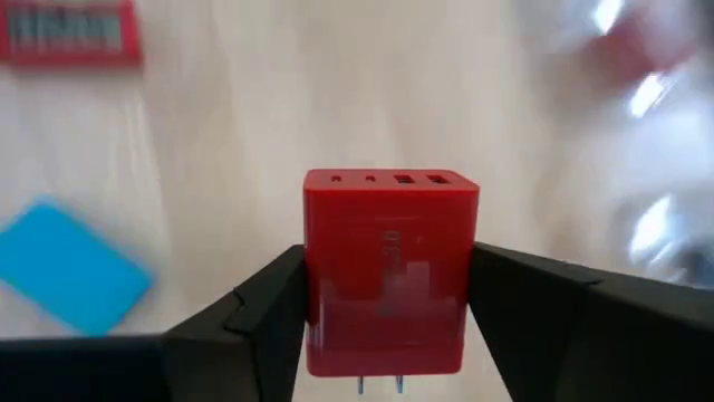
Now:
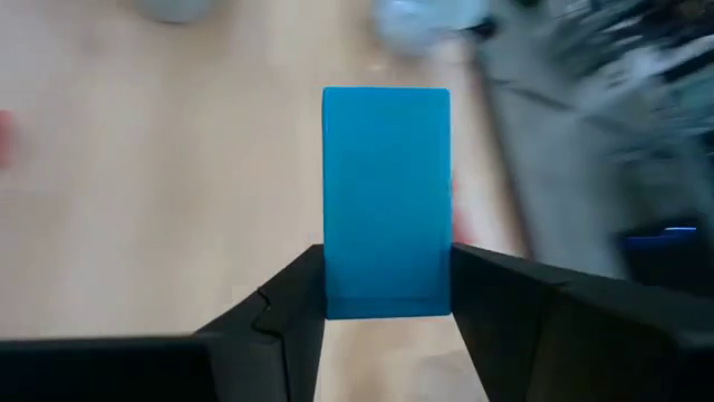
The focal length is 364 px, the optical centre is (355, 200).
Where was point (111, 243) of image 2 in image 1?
[275, 129]
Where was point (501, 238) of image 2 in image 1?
[691, 50]
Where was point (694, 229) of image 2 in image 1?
out of view
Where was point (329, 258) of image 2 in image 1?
on the gripper
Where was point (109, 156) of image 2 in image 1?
[240, 30]
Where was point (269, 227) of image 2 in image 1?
[425, 82]
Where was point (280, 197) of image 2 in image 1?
[428, 44]
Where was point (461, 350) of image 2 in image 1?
[653, 191]
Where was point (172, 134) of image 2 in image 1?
out of view
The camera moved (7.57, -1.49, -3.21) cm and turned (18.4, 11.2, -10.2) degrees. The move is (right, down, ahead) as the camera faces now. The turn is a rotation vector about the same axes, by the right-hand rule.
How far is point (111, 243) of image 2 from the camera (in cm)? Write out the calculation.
In image 1: (275, 129)
Lens distortion: small
With the camera's turn undone = (275, 129) rotated by (-18.4, -11.2, 10.2) degrees = (202, 226)
Disparity in x = 202 − 111 = 91 px
Pixels from centre = 202 − 355 = -153 px
Depth = (focal length × move right − pixels from centre × move ahead) ÷ disparity = (364 × 7.57 − (-153) × (-3.21)) ÷ 91 = (2755.48 − 491.13) ÷ 91 = 2264.35 ÷ 91 = 24.9 cm
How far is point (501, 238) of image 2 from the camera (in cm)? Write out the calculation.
In image 1: (691, 50)
Lens distortion: small
With the camera's turn undone = (691, 50) rotated by (-18.4, -11.2, 10.2) degrees = (574, 229)
Disparity in x = 574 − 501 = 73 px
Pixels from centre = 574 − 355 = 219 px
Depth = (focal length × move right − pixels from centre × move ahead) ÷ disparity = (364 × 7.57 − 219 × (-3.21)) ÷ 73 = (2755.48 − (-702.99)) ÷ 73 = 3458.47 ÷ 73 = 47.4 cm
